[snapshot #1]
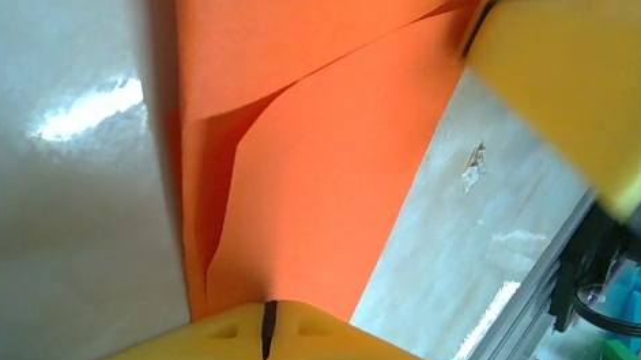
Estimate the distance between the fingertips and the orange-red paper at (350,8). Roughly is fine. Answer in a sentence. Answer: The orange-red paper at (350,8) lies roughly 6 centimetres from the fingertips.
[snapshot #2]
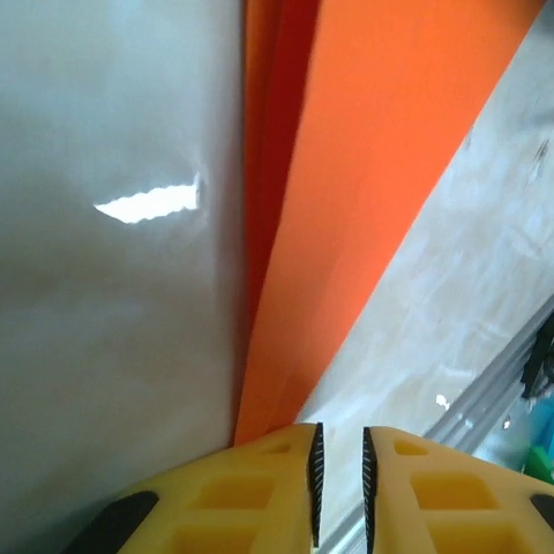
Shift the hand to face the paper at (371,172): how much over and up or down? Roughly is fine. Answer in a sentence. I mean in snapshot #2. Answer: To point right at the paper at (371,172), I need to shift 0 centimetres right and 5 centimetres up.
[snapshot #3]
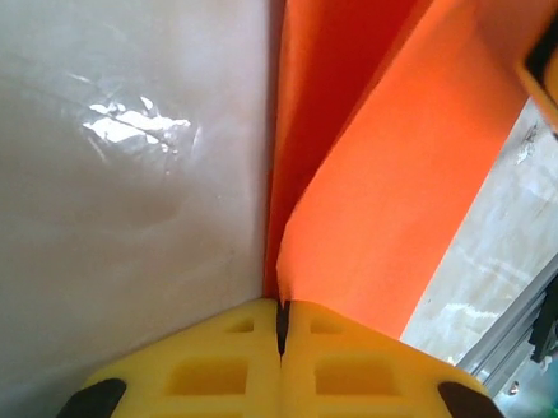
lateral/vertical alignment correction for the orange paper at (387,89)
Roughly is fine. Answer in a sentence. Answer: For a straight-on approach to the orange paper at (387,89), shift the end effector 2 centimetres right and 4 centimetres up.
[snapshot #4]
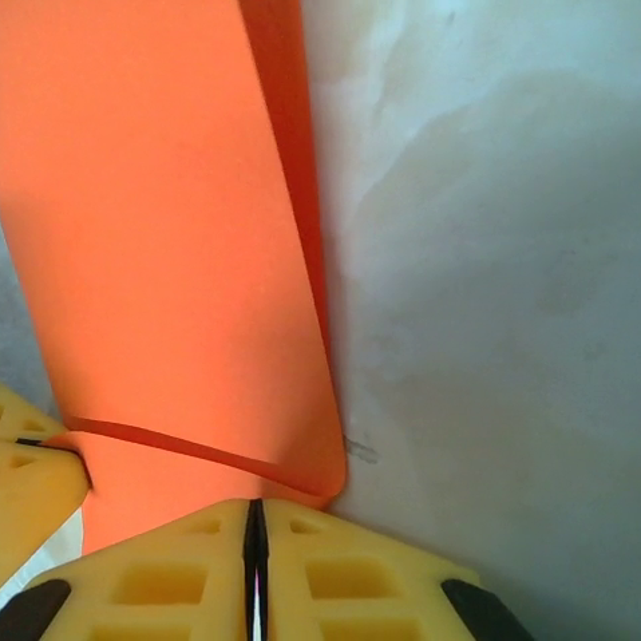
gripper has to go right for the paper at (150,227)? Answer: Nope
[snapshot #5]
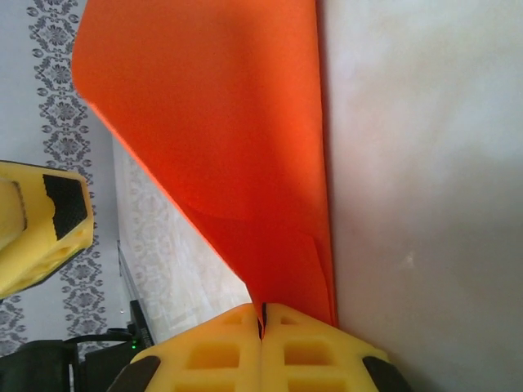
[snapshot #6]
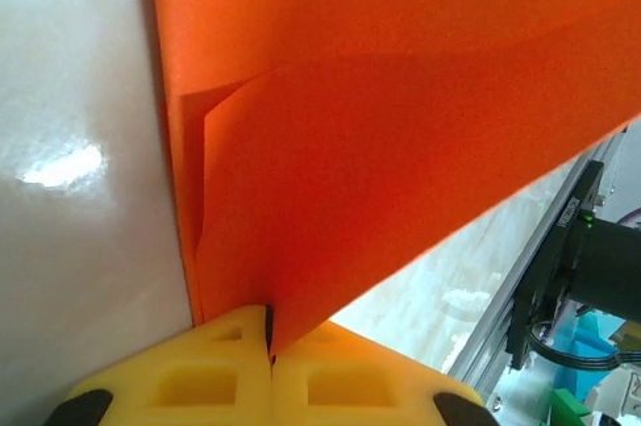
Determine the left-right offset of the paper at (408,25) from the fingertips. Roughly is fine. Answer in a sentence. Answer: With respect to the gripper tips, the lateral displacement of the paper at (408,25) is 2 centimetres right.
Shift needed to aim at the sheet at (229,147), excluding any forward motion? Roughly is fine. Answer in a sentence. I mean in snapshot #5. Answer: For the TCP to aim directly at the sheet at (229,147), the required in-plane correction is 1 centimetre left and 5 centimetres up.
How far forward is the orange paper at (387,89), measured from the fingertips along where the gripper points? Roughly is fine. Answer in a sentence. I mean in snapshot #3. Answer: The fingertips would come level with the orange paper at (387,89) after a forward move of 2 centimetres.
